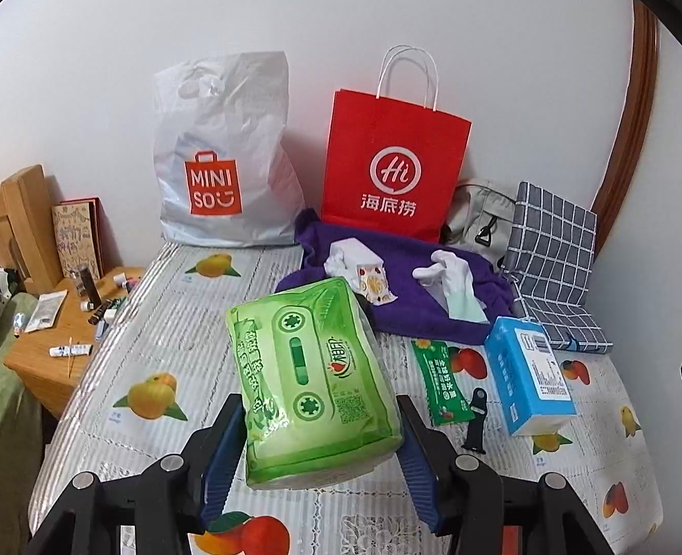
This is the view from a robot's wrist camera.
How far is the spot at pixel column 492, row 453 from me, looking through this camera in mm?
294 mm.
The purple cloth near column 414, row 313 or the soft green tissue pack near column 311, row 375, which one's closer?
The soft green tissue pack.
For this image, is the white bag near column 220, row 168 less than 200 mm away from the camera? Answer yes or no.
No.
How far away does the red paper bag near column 393, row 164 sit from the point where this was shot in mm?
501 mm.
What's the camera's distance to the spot at pixel column 513, row 422 in mm?
315 mm.
depth from camera for the blue box near column 527, row 375
Answer in mm.
326 mm.
Give me the depth of the spot at pixel column 246, row 538. Answer in mm.
192 mm.
Tell me: the spot at pixel column 240, row 60 or the spot at pixel column 372, row 81, which is nearer the camera?
The spot at pixel column 240, row 60.
